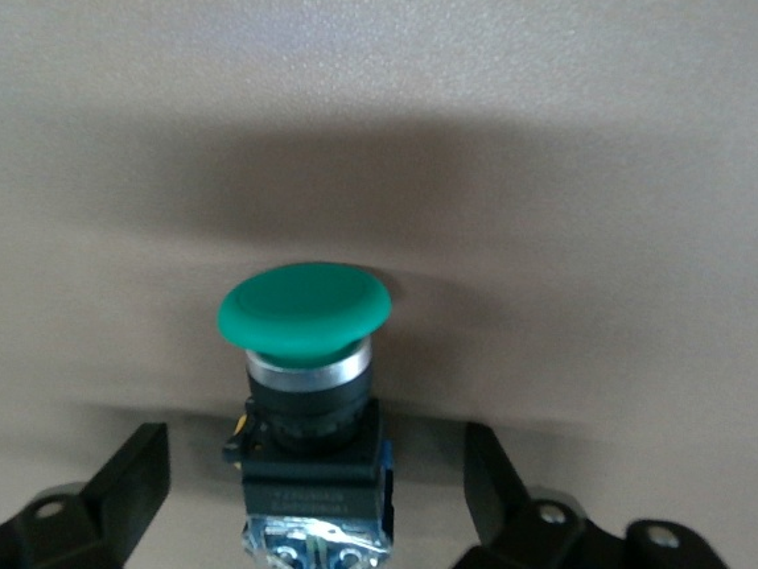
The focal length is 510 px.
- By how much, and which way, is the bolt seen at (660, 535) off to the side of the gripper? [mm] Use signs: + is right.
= 68
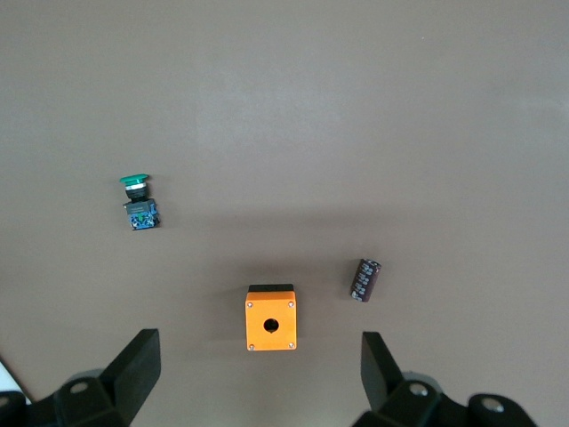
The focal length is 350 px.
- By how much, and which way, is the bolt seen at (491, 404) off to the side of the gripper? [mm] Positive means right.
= 68
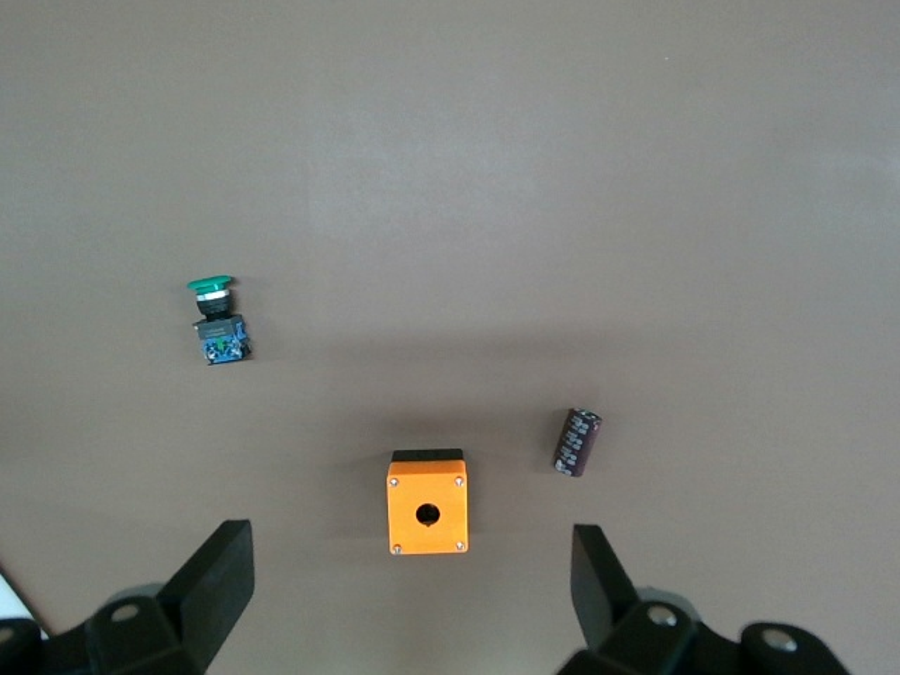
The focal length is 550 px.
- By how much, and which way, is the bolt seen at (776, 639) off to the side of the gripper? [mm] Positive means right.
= 68
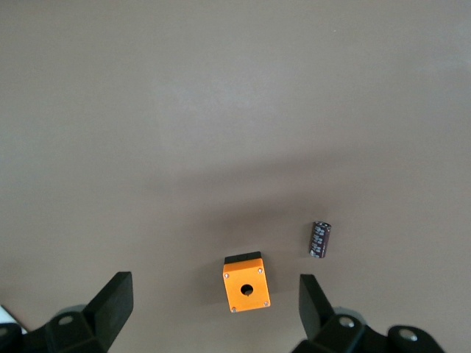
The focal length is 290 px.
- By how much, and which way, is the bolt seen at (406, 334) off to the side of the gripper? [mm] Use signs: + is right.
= 68
